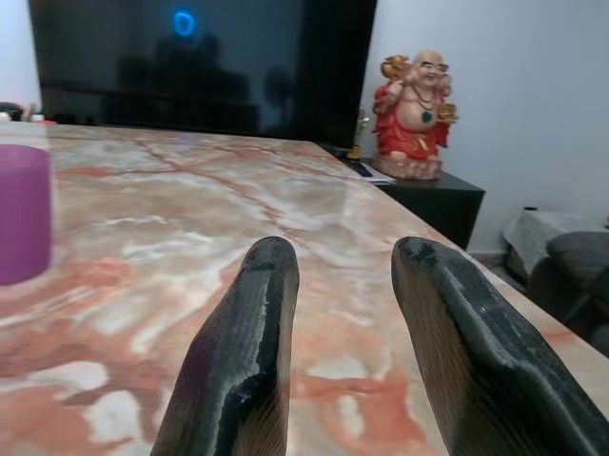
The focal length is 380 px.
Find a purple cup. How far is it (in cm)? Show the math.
Location: (30, 230)
Edges: (25, 146), (25, 279)
Size in the image = 279 - 146 = 133 px
True size ≈ 9.6 cm
Depth = focal length · true size / size in the image = 380 · 9.6 / 133 = 27.4 cm
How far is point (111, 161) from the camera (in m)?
0.57
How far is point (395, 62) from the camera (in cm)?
135.6
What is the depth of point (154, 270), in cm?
29.8
